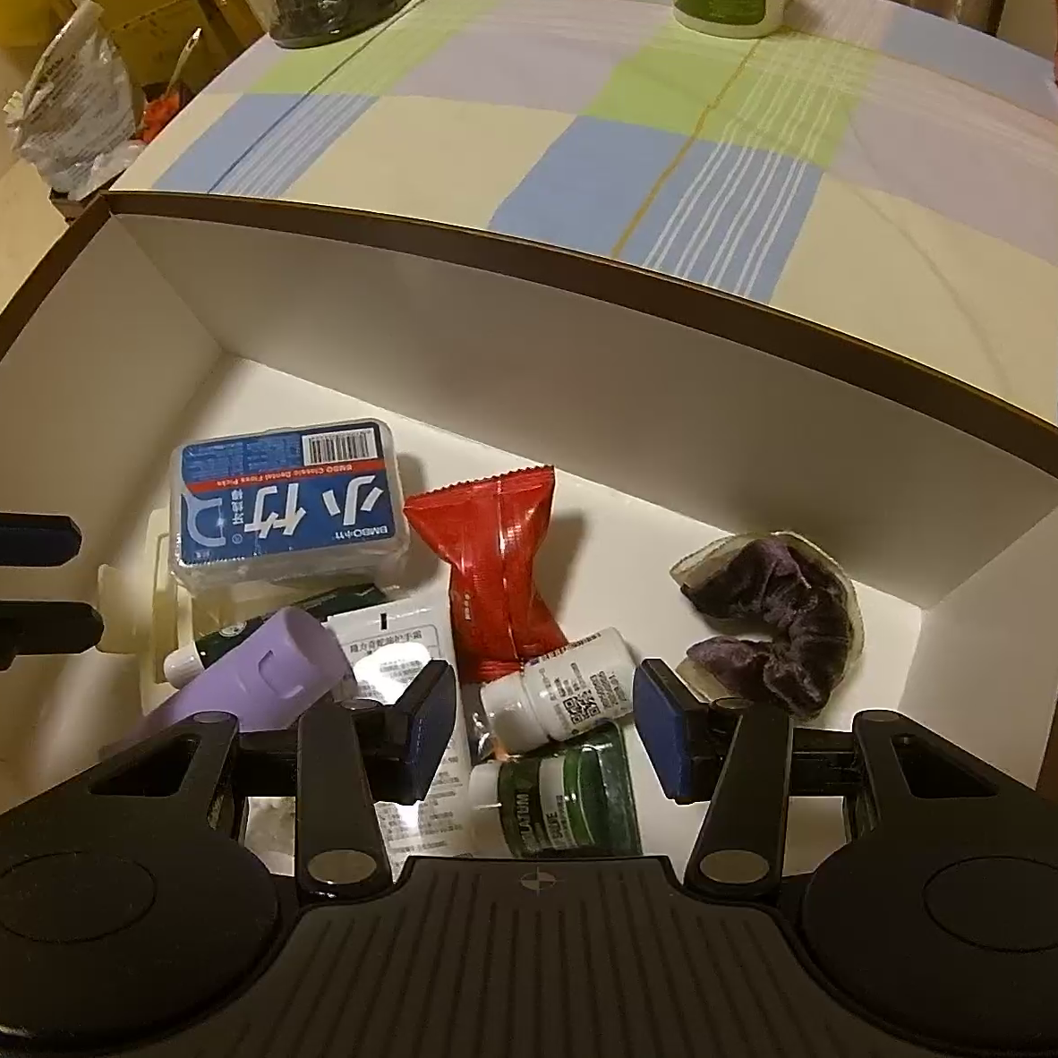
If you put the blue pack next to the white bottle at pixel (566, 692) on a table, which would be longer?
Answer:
the blue pack
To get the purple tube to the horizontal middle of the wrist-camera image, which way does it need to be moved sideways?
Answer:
right
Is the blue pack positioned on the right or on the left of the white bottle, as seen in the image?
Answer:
left
